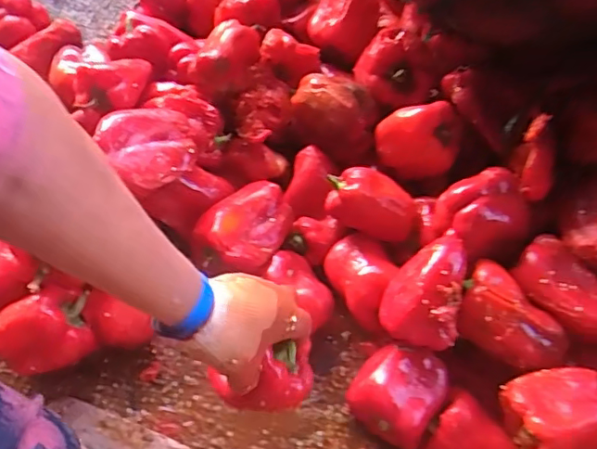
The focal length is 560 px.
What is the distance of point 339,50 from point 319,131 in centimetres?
15.7

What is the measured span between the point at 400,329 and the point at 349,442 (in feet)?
0.49

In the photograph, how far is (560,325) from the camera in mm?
594

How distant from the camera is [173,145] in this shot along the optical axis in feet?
2.11

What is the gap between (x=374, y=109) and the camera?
2.331 feet

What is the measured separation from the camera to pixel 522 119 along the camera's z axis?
659 millimetres

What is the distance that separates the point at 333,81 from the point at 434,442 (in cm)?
44.5

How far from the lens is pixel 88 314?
23.80 inches

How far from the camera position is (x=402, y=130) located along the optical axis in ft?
2.20

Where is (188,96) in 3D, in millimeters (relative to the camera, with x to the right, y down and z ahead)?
(-137, -160, 702)

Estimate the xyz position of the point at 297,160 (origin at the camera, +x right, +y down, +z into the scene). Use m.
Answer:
(-0.002, -0.085, 0.737)

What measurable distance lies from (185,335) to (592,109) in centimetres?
53.8

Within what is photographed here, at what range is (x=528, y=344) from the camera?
23.12 inches

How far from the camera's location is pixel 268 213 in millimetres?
673

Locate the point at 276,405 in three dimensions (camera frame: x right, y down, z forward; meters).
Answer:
(-0.020, 0.167, 0.517)

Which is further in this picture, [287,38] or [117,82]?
[287,38]

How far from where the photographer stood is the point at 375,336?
0.68 metres

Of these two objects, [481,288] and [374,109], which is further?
[374,109]

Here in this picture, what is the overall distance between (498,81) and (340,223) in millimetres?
248

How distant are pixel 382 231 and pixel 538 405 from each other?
0.25 m

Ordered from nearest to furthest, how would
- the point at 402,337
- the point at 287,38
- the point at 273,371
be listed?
the point at 273,371 < the point at 402,337 < the point at 287,38

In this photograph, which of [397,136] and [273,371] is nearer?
[273,371]

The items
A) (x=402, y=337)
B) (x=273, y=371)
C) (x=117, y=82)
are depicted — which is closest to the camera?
(x=273, y=371)
